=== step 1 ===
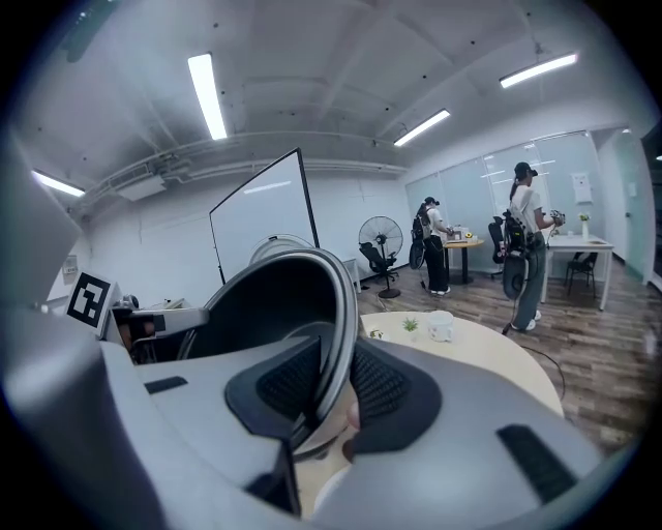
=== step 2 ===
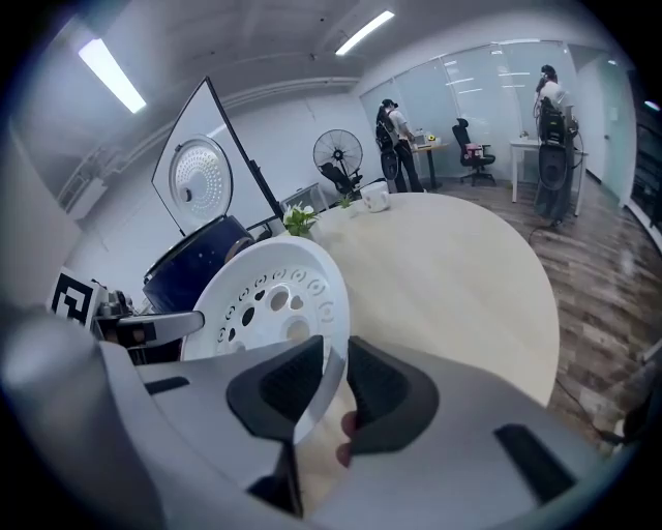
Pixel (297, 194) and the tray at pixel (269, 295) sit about 287 cm from each other.
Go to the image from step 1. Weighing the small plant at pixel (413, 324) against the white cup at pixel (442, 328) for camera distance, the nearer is the white cup.
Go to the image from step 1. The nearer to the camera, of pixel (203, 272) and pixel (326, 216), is pixel (203, 272).
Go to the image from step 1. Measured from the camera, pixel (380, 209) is 383 cm away.
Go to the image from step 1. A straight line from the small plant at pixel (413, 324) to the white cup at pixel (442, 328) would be 11 cm long.
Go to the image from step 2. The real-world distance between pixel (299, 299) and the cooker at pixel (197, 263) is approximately 21 cm.
